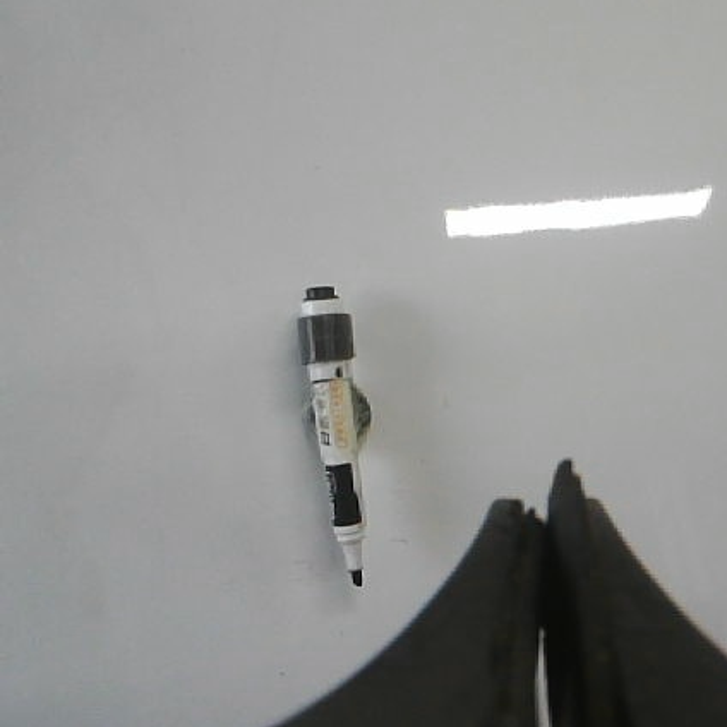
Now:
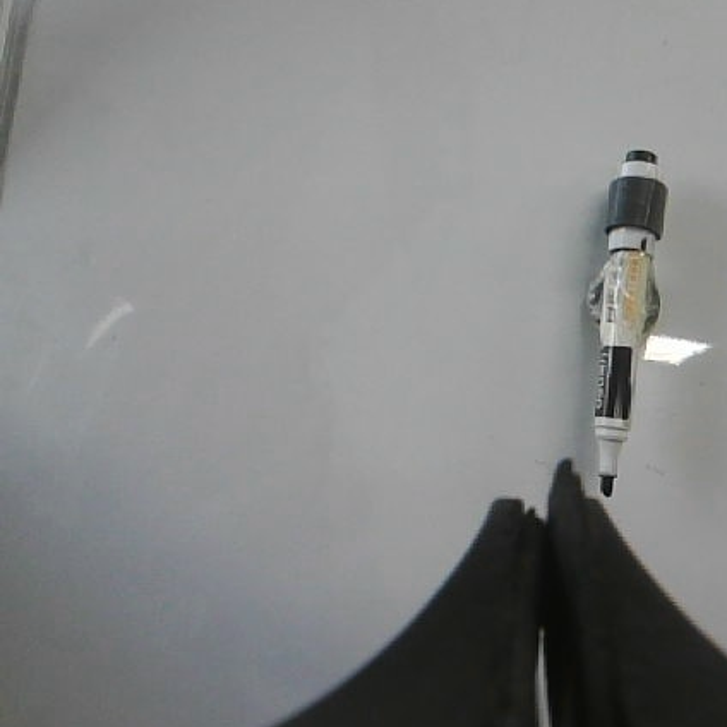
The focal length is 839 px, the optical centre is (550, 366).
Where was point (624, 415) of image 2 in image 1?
[357, 520]
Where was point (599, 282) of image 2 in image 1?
[309, 406]
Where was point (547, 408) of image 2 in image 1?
[294, 517]
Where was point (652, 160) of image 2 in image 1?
[330, 293]
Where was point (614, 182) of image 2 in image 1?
[300, 320]
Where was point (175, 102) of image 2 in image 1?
out of view
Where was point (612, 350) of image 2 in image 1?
[334, 469]
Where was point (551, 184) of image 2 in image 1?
[244, 319]
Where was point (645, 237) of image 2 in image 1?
[339, 365]
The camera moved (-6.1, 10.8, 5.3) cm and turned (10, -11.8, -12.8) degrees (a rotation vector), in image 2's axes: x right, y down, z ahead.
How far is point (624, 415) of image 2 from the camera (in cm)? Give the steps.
In image 1: (357, 520)
Lens distortion: small
Without the rotation = (357, 520) rotated by (-10, 11.8, 12.8) degrees = (482, 641)
Shift in y = 641 - 415 = 226 px
Pixels from centre = 641 - 366 = 275 px
Depth = (focal length * move down - pixels from centre * move ahead) / shift = (839 * 10.8 - 275 * 5.3) / 226 = (9061.2 - 1457.5) / 226 = 7603.7 / 226 = 33.6 cm
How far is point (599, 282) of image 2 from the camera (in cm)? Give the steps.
In image 1: (309, 406)
Lens distortion: small
Without the rotation = (309, 406) rotated by (-10, 11.8, 12.8) degrees = (465, 515)
Shift in y = 515 - 282 = 233 px
Pixels from centre = 515 - 366 = 149 px
Depth = (focal length * move down - pixels from centre * move ahead) / shift = (839 * 10.8 - 149 * 5.3) / 233 = (9061.2 - 789.7) / 233 = 8271.5 / 233 = 35.5 cm
